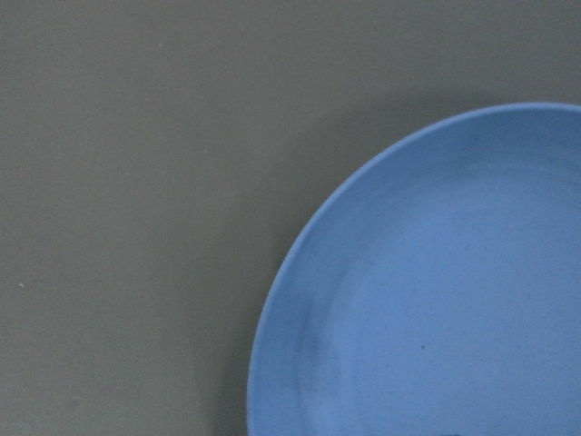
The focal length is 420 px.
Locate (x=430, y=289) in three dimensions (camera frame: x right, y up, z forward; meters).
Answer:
(0.059, -0.029, 0.179)

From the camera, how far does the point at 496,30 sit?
0.184 meters

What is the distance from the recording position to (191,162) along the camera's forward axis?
175 millimetres

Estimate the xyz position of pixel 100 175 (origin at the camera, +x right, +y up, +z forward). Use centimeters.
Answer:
(-7.8, 1.8, 17.2)

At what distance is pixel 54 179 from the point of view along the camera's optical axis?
17.1 centimetres

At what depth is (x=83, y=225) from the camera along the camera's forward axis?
0.566ft

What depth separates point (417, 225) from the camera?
0.177m

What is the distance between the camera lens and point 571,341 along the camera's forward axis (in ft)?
0.602

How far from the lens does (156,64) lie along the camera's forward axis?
173 millimetres

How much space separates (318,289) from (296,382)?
39mm

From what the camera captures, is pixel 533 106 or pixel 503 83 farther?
pixel 503 83

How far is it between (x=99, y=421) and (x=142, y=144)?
11.6 centimetres

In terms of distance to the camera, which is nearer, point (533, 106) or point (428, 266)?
point (533, 106)

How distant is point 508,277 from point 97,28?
0.200 metres

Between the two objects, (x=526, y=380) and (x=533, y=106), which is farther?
(x=526, y=380)

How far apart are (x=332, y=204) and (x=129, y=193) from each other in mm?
84

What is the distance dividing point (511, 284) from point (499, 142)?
62 mm

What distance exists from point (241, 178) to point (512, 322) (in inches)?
5.20

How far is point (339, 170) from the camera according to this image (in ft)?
0.592

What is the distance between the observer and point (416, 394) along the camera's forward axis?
18.0cm

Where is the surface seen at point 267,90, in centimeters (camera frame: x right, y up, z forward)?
(-1.0, 5.4, 17.7)
